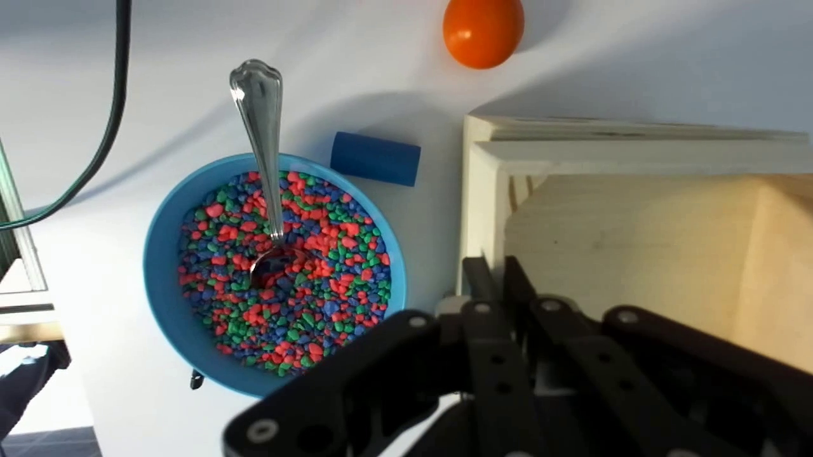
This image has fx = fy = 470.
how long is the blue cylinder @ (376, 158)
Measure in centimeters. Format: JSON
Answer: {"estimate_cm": 6.1}
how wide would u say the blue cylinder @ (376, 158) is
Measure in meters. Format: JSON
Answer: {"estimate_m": 0.030}
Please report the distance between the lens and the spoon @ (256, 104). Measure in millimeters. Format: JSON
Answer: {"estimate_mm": 228}
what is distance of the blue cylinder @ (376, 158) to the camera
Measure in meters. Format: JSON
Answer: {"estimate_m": 0.321}
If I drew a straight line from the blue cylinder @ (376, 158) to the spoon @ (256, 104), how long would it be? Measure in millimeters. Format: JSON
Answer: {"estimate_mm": 107}
